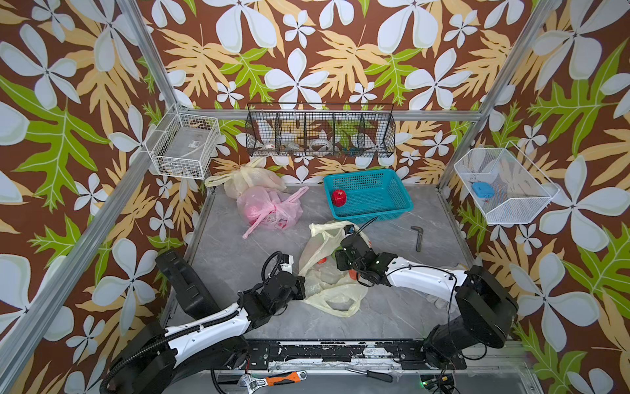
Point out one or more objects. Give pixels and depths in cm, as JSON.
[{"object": "pink plastic bag", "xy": [274, 210], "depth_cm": 101.1}, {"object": "black handled screwdriver", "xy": [385, 376], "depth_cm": 71.4}, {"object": "black wire basket", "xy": [278, 129], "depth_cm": 97.9}, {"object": "pale yellow bag at back", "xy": [252, 174], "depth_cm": 107.0}, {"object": "black base rail", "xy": [259, 354], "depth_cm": 75.7}, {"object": "blue object in basket", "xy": [483, 189], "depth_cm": 84.9}]
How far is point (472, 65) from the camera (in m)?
0.82
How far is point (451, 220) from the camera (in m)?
1.15
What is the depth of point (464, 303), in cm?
44.3
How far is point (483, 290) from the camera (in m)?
0.50
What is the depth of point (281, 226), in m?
1.04
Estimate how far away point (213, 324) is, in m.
0.52
